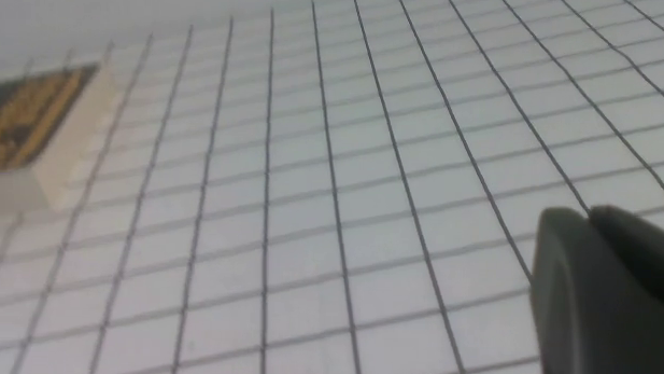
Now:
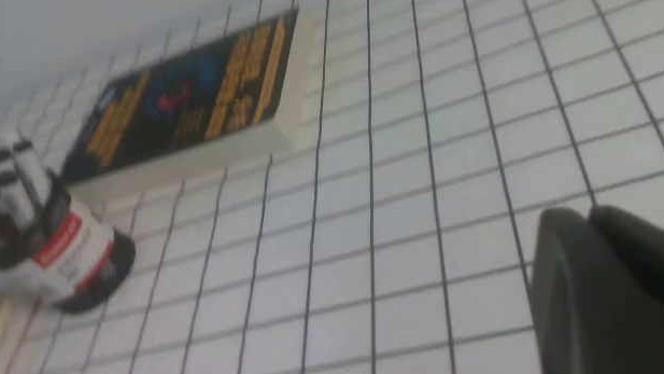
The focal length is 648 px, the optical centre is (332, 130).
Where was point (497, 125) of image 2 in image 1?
[272, 202]
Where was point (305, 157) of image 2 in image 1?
[60, 221]
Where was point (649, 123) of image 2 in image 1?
[414, 216]
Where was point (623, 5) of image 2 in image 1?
[410, 111]
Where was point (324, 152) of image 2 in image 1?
[83, 216]
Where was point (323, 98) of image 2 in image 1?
[100, 161]
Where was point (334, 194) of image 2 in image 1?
[78, 260]
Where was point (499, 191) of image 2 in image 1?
[259, 269]
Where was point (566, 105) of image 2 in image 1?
[342, 192]
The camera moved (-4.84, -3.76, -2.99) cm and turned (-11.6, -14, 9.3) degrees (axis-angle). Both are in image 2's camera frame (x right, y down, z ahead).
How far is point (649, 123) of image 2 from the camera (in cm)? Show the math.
Match in image 1: (414, 216)
Lens distortion: small
Without the rotation = (414, 216) rotated by (11.6, 14, -9.3) degrees = (586, 57)
Disparity in y = 57 − 123 = -66 px
Pixels from centre = 57 − 130 = -73 px
Depth = (focal length × move down − pixels from centre × move ahead) ÷ disparity = (648 × (-3.76) − (-73) × (-2.99)) ÷ (-66) = (-2436.48 − 218.27) ÷ (-66) = -2654.75 ÷ (-66) = 40.2 cm
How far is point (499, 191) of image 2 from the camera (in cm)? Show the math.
Match in image 1: (259, 269)
Lens distortion: small
Without the rotation = (259, 269) rotated by (11.6, 14, -9.3) degrees = (430, 133)
Disparity in x = 430 − 499 = -69 px
Pixels from centre = 430 − 332 = 98 px
Depth = (focal length × move right − pixels from centre × move ahead) ÷ disparity = (648 × (-4.84) − 98 × (-2.99)) ÷ (-69) = (-3136.32 − (-293.02)) ÷ (-69) = -2843.3 ÷ (-69) = 41.2 cm
